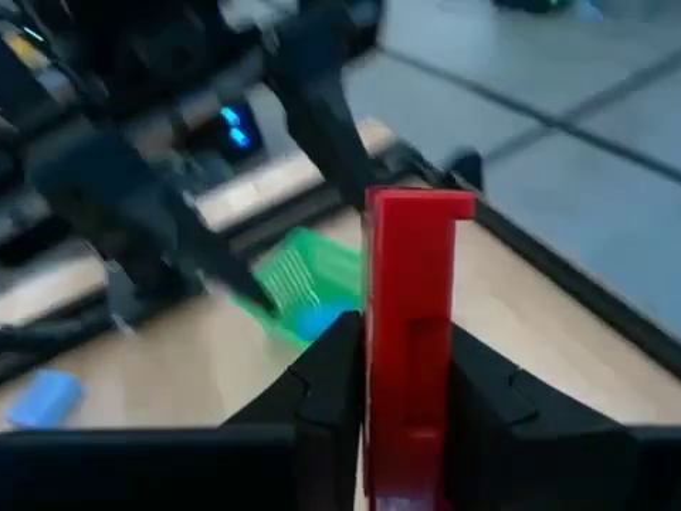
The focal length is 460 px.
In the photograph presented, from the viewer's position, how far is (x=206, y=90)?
0.169 meters

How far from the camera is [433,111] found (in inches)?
97.26

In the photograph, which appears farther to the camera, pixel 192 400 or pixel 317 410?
pixel 192 400

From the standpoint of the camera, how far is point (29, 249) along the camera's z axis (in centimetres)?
17.3

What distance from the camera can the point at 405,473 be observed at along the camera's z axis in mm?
80

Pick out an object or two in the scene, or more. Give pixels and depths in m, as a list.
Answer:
- red block (413,284): 0.075 m

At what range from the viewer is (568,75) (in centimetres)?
238.7

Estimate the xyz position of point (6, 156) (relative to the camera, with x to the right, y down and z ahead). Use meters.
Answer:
(-0.100, -0.029, 0.139)

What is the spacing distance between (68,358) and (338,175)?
20.49 inches

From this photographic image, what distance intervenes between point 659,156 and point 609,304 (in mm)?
1752

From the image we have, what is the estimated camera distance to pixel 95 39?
147 millimetres

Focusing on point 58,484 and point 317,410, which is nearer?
point 58,484

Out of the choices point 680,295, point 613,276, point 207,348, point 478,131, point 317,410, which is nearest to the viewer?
point 317,410

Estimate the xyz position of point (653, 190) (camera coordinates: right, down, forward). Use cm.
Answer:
(114.6, -23.7, 164.6)

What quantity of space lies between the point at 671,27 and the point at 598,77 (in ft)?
2.138

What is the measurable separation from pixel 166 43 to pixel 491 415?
15.3cm

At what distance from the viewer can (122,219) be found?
160 mm

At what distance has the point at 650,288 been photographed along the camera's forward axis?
1361 millimetres
